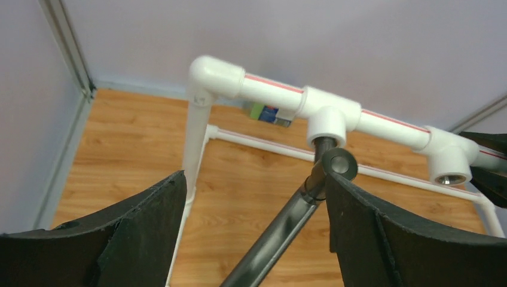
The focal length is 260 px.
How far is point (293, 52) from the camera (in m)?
0.623
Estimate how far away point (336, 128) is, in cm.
24.1
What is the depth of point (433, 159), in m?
0.280
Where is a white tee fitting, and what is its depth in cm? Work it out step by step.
Location: (451, 150)
Edges: (436, 183), (453, 133)
Apparent size = √((453 - 436)² + (183 - 133)²) = 53 px
Actual size ≈ 5.8 cm
Depth = focal length × actual size / apparent size = 260 × 5.8 / 53 = 28.5 cm
